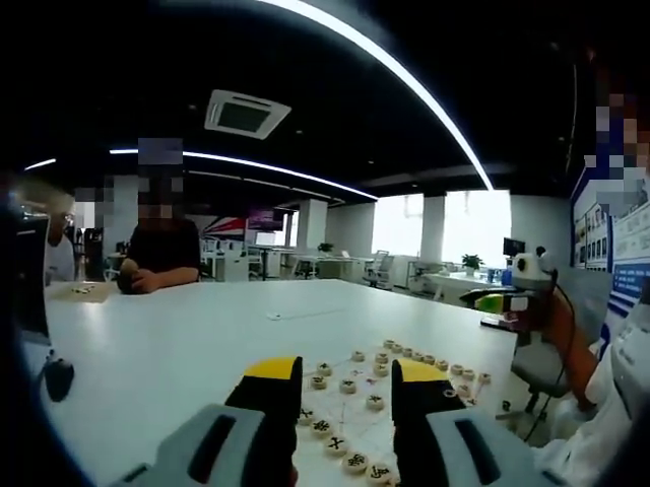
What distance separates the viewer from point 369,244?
610.4 cm

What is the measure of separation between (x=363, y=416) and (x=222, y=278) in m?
3.264

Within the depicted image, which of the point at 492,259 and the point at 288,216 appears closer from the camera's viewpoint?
the point at 492,259

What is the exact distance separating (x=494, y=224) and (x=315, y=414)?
4.745 metres

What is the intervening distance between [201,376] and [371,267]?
14.478ft

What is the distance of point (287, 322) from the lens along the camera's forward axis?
578 millimetres

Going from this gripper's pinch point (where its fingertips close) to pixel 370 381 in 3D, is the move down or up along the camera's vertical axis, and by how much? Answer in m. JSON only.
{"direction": "down", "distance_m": 0.153}

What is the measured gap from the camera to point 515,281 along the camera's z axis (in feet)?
0.979

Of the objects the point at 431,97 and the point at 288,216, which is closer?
the point at 431,97

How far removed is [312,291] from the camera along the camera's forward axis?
3.372ft

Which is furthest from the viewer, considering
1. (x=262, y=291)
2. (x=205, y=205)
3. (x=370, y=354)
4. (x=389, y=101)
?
(x=205, y=205)

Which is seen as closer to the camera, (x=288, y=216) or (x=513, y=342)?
(x=513, y=342)

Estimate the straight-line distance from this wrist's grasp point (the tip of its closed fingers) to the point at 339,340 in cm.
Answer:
38.9

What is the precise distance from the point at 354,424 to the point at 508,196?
4.927 meters

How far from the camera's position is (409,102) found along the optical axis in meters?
1.997

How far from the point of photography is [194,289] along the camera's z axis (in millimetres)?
767

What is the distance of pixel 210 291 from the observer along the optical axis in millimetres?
781

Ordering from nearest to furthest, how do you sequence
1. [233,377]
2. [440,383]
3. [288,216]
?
[440,383]
[233,377]
[288,216]

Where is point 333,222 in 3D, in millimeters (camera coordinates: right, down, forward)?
(-194, -1191, 6743)

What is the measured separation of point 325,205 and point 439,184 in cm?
342.6

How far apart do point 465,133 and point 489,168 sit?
110.3 cm

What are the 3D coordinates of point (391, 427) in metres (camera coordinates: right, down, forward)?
(0.065, 0.211, 0.203)

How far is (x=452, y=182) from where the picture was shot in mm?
4136

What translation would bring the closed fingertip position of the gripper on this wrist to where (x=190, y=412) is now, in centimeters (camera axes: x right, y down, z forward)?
(-18.8, 14.4, 4.5)

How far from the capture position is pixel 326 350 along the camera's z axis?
0.429m

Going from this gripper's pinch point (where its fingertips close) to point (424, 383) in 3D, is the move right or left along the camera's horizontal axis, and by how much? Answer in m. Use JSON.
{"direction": "right", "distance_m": 0.037}

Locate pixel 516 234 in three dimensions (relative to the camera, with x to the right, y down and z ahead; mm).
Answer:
(3542, -509, 3192)
